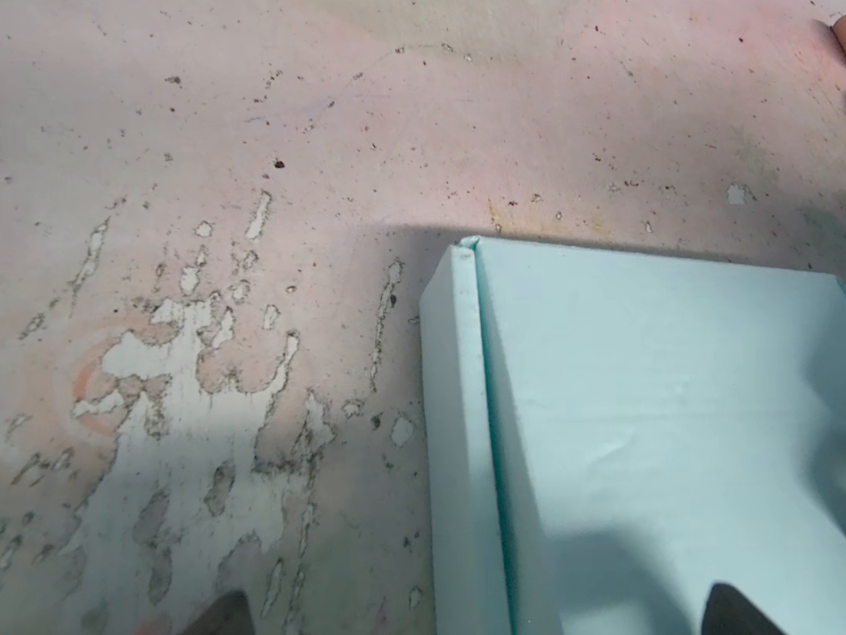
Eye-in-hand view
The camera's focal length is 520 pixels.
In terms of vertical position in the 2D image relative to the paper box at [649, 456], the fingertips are further down.
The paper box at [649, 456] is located 5.3 cm from the end effector's fingertips.
